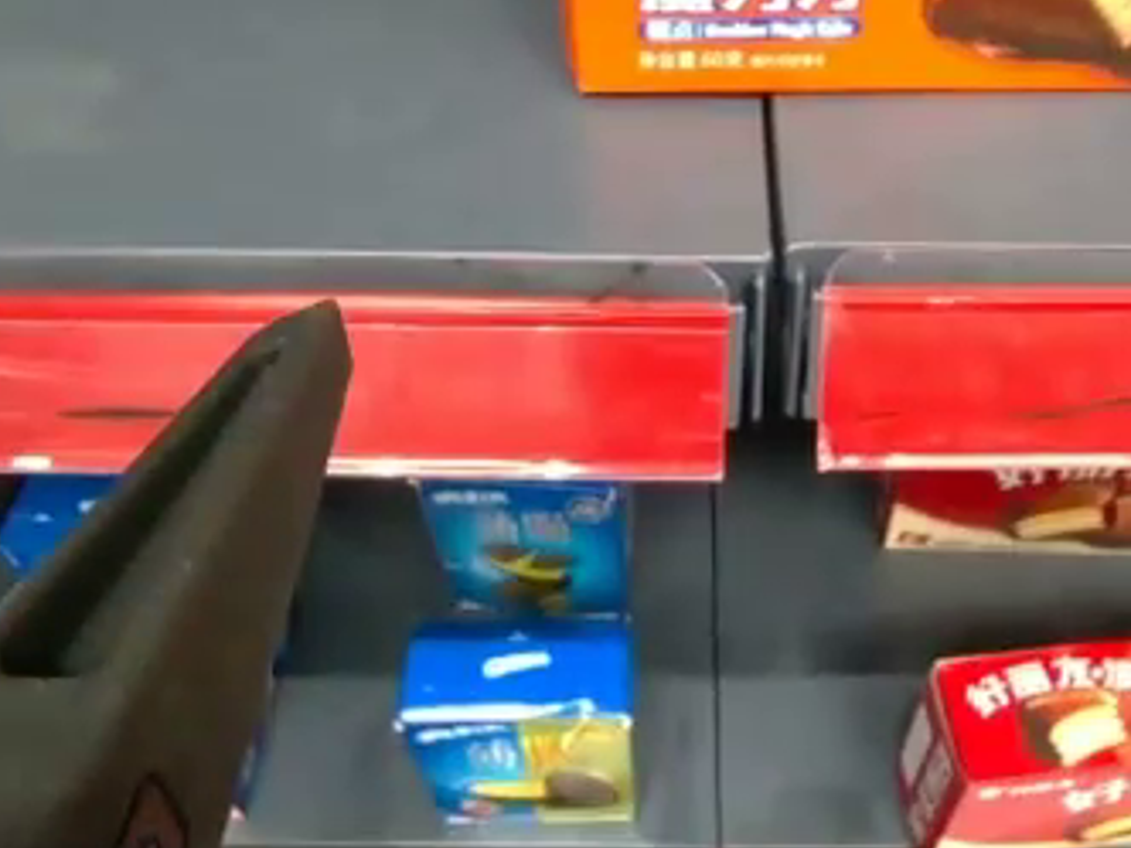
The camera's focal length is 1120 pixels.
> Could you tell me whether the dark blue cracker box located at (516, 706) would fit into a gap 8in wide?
Yes.
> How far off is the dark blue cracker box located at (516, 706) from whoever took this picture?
18.6in.
